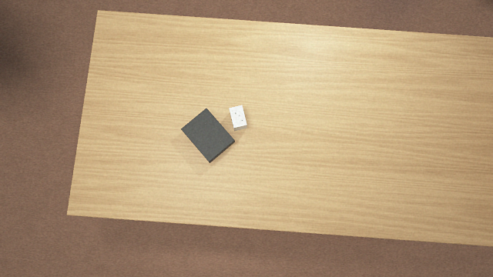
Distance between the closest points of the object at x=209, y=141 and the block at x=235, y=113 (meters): 0.020
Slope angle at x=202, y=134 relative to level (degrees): 0
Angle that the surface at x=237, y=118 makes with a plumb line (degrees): 89
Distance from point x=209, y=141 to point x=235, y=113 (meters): 0.112
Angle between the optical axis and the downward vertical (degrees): 10
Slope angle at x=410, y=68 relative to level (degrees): 0
